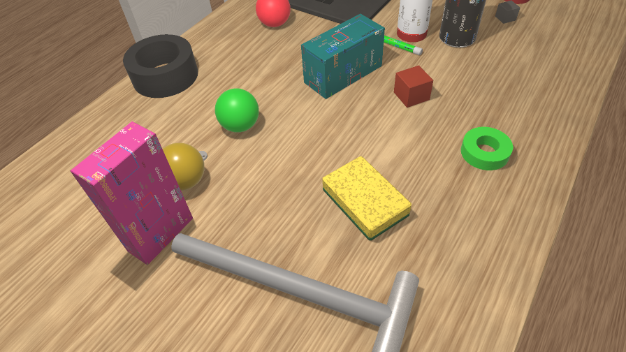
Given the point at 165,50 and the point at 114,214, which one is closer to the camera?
the point at 114,214

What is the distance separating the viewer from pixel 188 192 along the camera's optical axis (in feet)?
2.127

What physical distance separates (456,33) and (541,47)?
15.7 centimetres

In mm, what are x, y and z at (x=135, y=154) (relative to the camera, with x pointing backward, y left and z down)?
(-482, 186, -22)

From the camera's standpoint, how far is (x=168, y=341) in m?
0.514

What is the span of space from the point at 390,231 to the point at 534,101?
347 millimetres

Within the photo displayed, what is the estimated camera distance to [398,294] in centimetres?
50.9

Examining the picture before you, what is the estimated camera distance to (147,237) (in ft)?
1.815

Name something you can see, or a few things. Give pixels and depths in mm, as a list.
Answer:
- block (507,12): 852 mm
- ball (237,110): 670 mm

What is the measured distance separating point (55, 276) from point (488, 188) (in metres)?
0.574

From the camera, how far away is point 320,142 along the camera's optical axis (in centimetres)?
69.7

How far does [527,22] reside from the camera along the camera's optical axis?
0.870 m

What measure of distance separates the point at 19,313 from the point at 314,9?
0.709 m

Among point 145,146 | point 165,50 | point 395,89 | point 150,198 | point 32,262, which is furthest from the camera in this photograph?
point 165,50

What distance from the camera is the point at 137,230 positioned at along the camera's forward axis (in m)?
0.533

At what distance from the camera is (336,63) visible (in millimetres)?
721

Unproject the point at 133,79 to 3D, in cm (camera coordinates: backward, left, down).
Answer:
(-76.8, 30.0, -16.1)

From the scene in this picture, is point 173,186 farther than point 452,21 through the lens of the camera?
No
